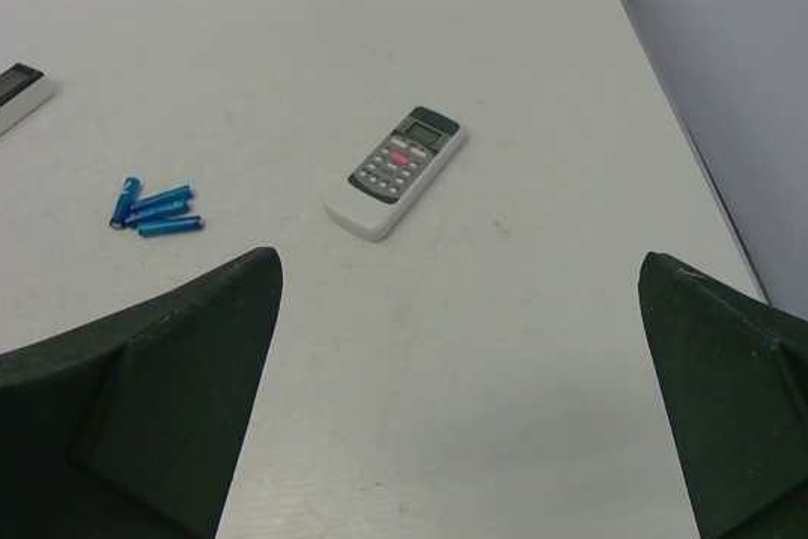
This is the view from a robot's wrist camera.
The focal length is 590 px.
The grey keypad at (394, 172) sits 32 centimeters from the gripper's fingertips.
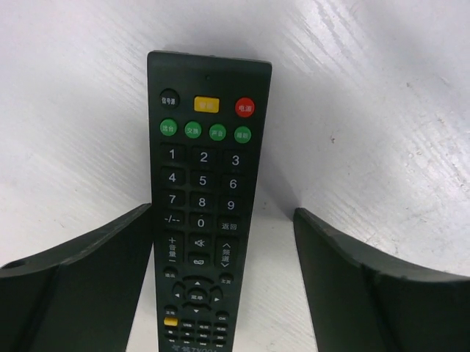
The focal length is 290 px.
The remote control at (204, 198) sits 2 centimeters from the gripper's fingertips.
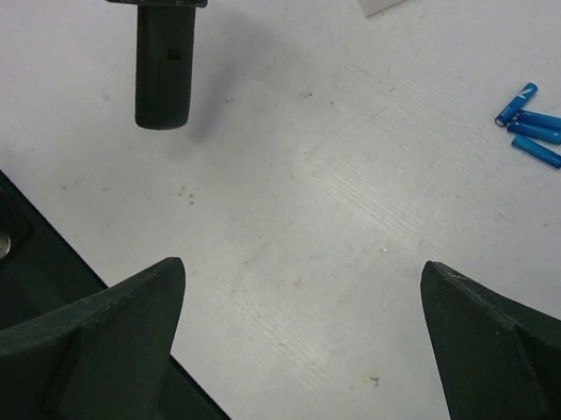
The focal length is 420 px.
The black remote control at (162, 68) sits 26 centimeters from the gripper's fingertips.
